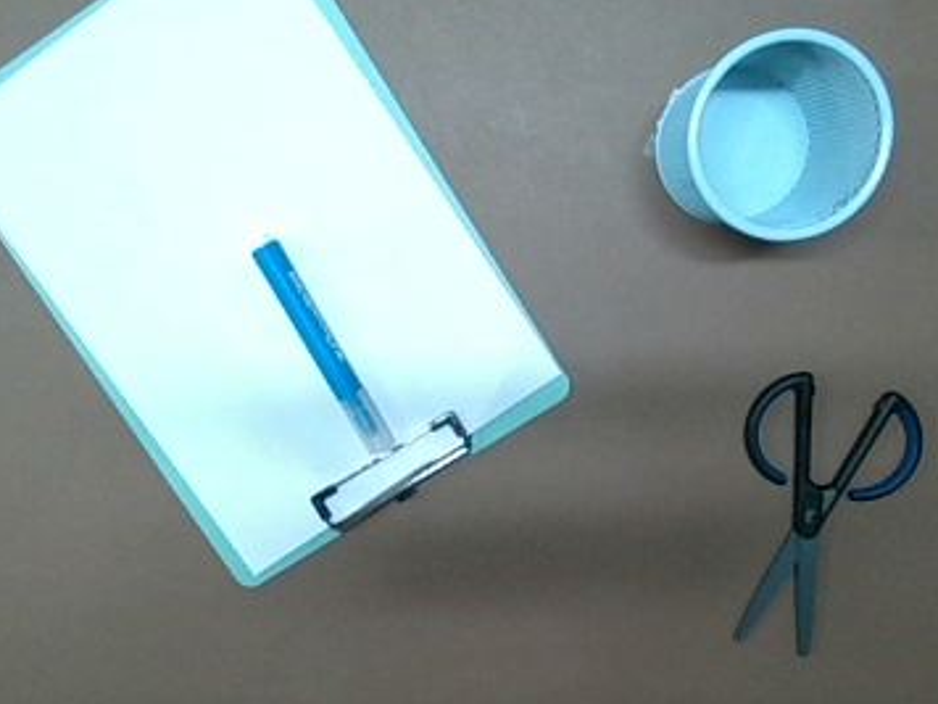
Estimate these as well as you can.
Measured against the blue marker at (275, 264), does the pale blue cup at (773, 141) sit left or right in the frame?
Right
Considering only the image's vertical axis, to reach the blue marker at (275, 264), which way does the clipboard at (209, 114) need to move?
Down
To get the pale blue cup at (773, 141) to the blue marker at (275, 264), which way does it have to go in the frame: down or up?
Down
Compared to the pale blue cup at (773, 141), is the clipboard at (209, 114) more to the left or to the right in this photo?
Left
Based on the photo, is the clipboard at (209, 114) narrow enough to grip with fingers that open to 10 cm?
No
